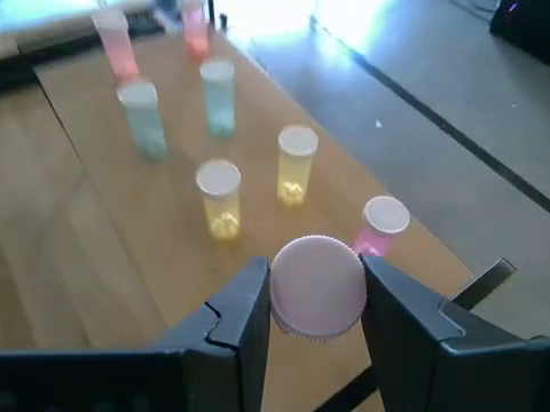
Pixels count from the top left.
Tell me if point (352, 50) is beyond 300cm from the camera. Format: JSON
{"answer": false}

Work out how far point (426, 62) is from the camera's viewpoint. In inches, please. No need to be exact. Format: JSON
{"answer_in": 83}

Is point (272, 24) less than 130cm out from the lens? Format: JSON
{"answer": false}

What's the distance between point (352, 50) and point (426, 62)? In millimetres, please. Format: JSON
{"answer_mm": 433}

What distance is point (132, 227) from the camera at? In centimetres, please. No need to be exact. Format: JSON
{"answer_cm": 27}

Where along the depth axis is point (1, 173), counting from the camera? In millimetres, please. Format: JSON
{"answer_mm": 479}

